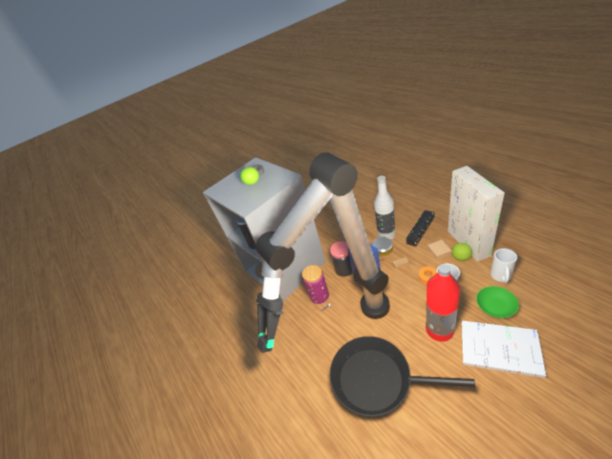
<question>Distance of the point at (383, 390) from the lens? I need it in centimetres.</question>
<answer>The scene depth at the point at (383, 390) is 98.9 centimeters.</answer>
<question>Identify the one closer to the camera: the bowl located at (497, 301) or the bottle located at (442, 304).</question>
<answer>Between the bottle located at (442, 304) and the bowl located at (497, 301), the nearer to the camera turns out to be the bottle.</answer>
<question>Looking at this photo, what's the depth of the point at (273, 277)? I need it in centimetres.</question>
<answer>The camera is separated from the point at (273, 277) by 89.5 centimeters.</answer>
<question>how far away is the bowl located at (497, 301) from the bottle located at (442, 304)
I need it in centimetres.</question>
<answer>Taking depth into account, the bottle located at (442, 304) and the bowl located at (497, 301) are 32.2 centimeters apart.</answer>
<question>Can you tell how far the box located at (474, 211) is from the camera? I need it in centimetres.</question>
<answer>From the lens, the box located at (474, 211) is about 114.9 centimeters away.</answer>
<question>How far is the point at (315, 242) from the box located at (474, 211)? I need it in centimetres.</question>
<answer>The box located at (474, 211) lies at a distance from the point at (315, 242) of about 58.5 centimeters.</answer>
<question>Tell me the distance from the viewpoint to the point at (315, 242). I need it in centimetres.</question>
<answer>The point at (315, 242) sits 132.0 centimeters from the camera.</answer>
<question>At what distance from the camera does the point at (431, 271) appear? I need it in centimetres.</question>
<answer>The scene depth at the point at (431, 271) is 124.2 centimeters.</answer>
